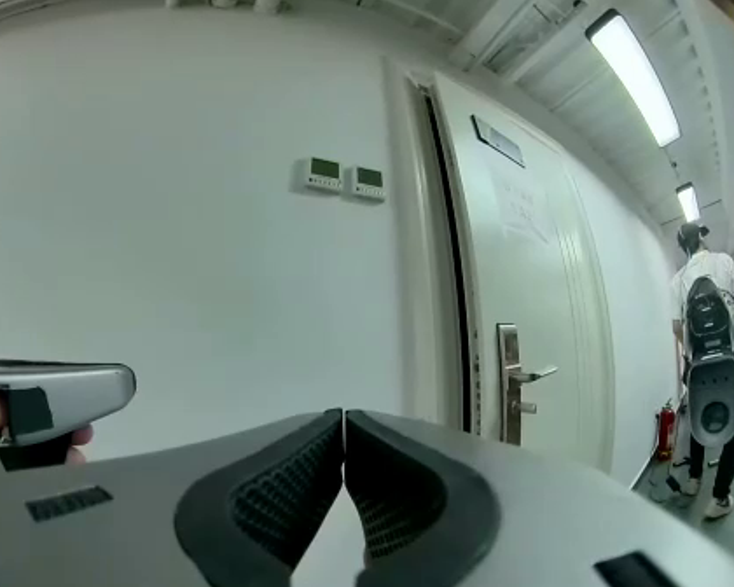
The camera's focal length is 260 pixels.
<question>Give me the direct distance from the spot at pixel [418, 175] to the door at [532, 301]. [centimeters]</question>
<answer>approximately 49.2 centimeters</answer>
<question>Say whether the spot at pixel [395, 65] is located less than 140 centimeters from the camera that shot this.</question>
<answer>yes</answer>
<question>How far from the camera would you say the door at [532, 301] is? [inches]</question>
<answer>approximately 28.6 inches</answer>
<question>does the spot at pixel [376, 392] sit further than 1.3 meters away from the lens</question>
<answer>no</answer>
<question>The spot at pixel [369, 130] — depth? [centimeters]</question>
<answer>approximately 66.6 centimeters</answer>
